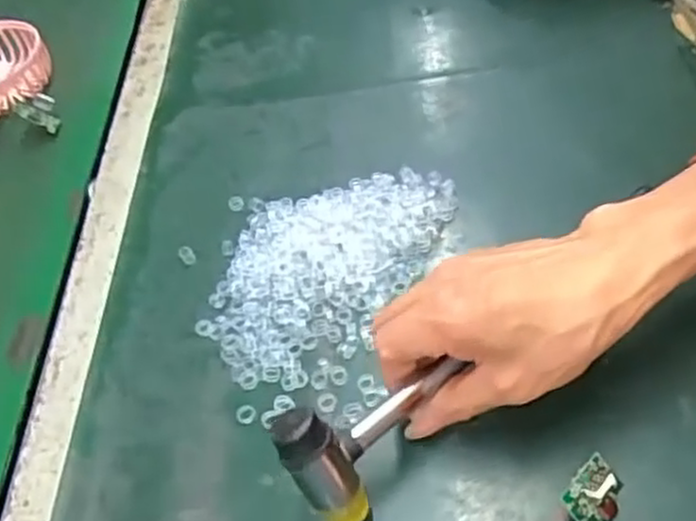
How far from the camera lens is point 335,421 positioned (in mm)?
390

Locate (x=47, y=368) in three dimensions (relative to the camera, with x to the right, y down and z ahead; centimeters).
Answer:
(-16.6, 6.0, 45.6)

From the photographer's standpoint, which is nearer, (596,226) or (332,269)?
(596,226)

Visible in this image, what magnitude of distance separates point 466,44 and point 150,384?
32.5 centimetres

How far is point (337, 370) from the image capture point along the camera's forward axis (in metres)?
0.408

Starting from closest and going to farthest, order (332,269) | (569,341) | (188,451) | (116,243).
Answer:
(569,341), (188,451), (332,269), (116,243)

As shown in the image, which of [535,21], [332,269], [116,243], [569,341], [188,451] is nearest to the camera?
[569,341]

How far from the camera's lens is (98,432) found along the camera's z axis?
0.416 m

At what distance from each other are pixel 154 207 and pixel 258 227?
3.09 inches

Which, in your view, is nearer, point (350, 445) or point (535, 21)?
point (350, 445)

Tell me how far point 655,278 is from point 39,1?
645mm

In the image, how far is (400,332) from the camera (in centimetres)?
33.3

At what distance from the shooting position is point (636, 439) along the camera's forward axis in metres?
0.355

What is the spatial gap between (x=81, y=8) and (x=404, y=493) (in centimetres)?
59.0

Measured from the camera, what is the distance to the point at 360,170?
1.612 ft

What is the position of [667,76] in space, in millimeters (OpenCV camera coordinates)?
(224, -129, 493)

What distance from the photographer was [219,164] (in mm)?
518

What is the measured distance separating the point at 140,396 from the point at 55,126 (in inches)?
10.35

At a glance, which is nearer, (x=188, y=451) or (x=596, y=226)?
(x=596, y=226)

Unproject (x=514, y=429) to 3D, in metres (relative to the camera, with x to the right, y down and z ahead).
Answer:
(0.084, 0.084, 0.370)

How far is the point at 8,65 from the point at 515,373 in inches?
20.02

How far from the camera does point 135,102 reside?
58.8cm

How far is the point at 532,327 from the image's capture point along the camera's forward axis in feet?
1.012
